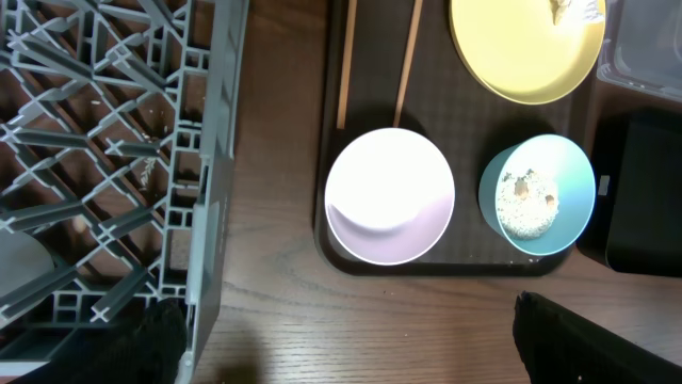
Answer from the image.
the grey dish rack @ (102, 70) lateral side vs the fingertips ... left
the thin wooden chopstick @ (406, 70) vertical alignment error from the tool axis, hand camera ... up: 1 inch
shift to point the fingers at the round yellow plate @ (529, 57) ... right: 8 inches and up: 2 inches
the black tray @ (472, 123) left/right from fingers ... right: 5 inches
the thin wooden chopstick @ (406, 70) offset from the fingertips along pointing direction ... 11 inches
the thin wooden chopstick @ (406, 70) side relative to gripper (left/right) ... right
